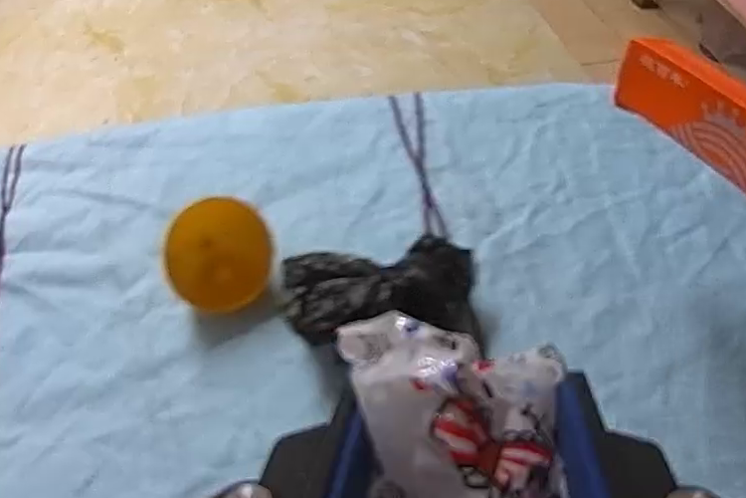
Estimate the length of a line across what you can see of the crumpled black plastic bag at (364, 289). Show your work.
Physical span ≈ 6.9 cm
Edges: (279, 291), (473, 288)
Span in the image = √((473 - 279)² + (291 - 288)²) = 194 px
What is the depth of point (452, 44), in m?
1.588
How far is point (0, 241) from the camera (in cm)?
22.2
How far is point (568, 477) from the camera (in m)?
0.095
